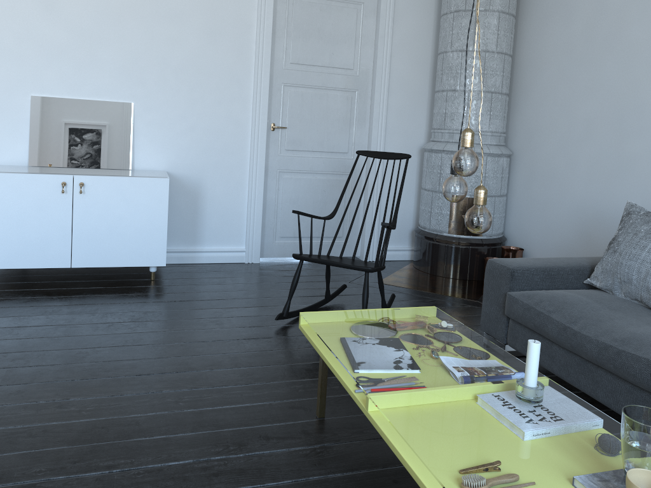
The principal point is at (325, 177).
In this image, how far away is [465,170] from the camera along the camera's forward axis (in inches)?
60.0

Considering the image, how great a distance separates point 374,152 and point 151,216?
5.16 feet

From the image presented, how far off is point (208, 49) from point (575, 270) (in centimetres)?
302

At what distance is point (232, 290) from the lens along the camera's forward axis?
3.81m

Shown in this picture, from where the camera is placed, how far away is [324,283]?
412 centimetres

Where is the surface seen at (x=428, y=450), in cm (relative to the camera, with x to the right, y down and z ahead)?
(176, 464, 951)

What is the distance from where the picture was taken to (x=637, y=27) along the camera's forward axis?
355cm

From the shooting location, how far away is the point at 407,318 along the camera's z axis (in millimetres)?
10207

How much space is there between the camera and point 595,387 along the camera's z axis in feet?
7.56

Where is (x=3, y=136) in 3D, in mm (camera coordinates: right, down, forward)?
(-2288, -287, 3978)

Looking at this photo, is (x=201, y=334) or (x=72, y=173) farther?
(x=72, y=173)

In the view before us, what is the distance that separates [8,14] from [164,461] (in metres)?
3.38

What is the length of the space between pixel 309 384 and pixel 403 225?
8.96ft

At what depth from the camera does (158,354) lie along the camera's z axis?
2685mm

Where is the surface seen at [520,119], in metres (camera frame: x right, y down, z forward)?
(1.61, -0.48, 4.61)

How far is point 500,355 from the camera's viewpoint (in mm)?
10789

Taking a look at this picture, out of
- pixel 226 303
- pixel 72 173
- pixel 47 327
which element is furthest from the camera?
pixel 72 173

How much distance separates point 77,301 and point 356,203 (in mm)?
2408

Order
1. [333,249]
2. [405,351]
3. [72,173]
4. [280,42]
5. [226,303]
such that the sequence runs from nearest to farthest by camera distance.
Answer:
[226,303] < [280,42] < [333,249] < [72,173] < [405,351]

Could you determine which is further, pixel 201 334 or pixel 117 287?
pixel 117 287

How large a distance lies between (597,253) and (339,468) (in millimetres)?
2680

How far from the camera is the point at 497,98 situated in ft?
14.7

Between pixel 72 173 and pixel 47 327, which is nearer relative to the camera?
pixel 47 327
